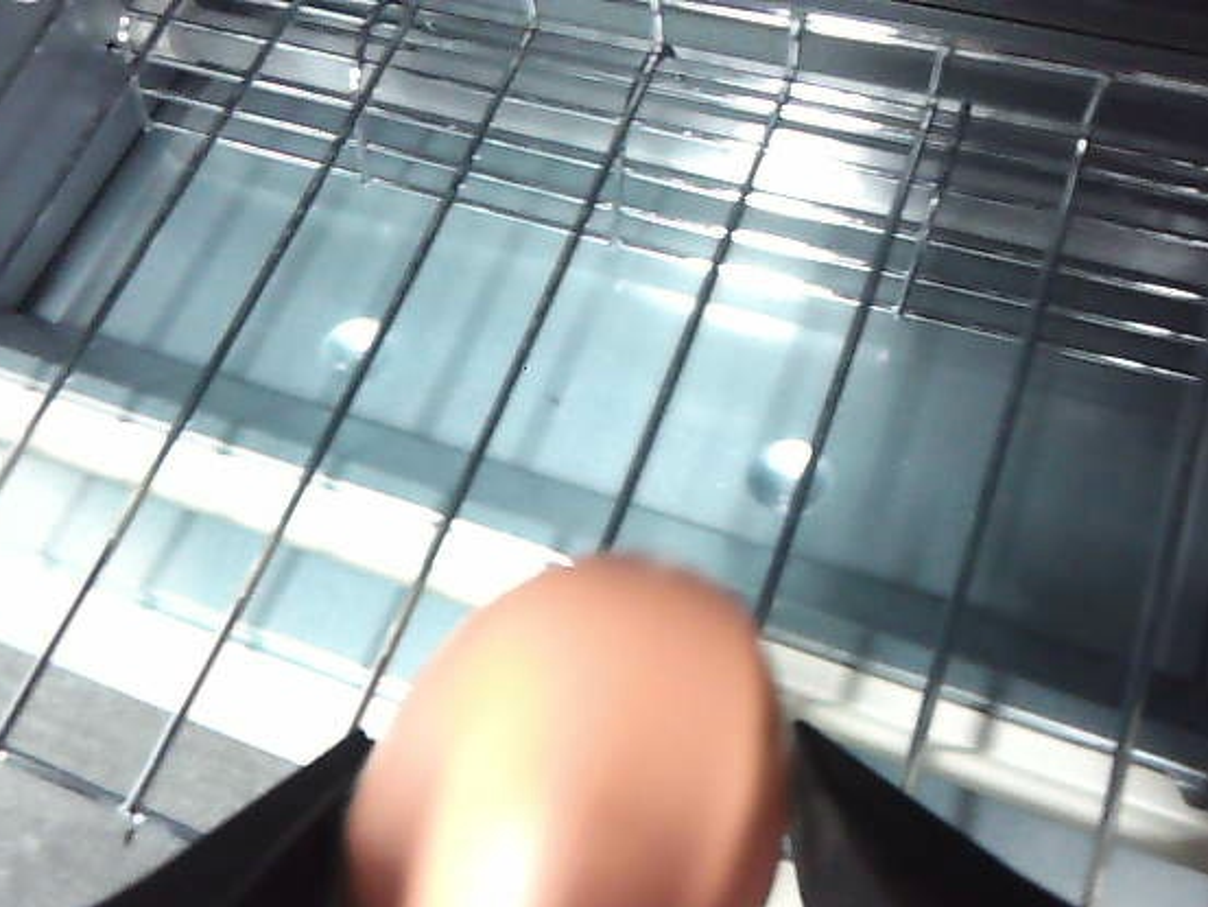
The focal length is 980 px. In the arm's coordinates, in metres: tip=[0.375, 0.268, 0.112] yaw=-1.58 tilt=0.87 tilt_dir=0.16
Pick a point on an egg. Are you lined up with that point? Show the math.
Egg: pixel (566, 825)
Spot straight below the gripper: (584, 758)
Offset right in the picture ≈ 0.003 m
Offset up in the picture ≈ -0.014 m
Picture right, in the arm's axes = (cos(yaw), sin(yaw)) = (cos(-1.58), sin(-1.58)) = (-0.009, -1.000)
Picture up, in the arm's axes = (-sin(yaw), cos(yaw)) = (1.000, -0.009)
Move = offset right × picture right + offset up × picture up = 0.003 × (-0.009, -1.000) + (-0.014) × (1.000, -0.009) = (-0.014, -0.003) m
Target = tip + move = (0.375, 0.268) + (-0.014, -0.003) = (0.361, 0.265) m
Length of the move = √((-0.014)² + (-0.003)²) = 0.014 m
Lined up (within 0.02 m)? 0.014 < 0.02, so yes
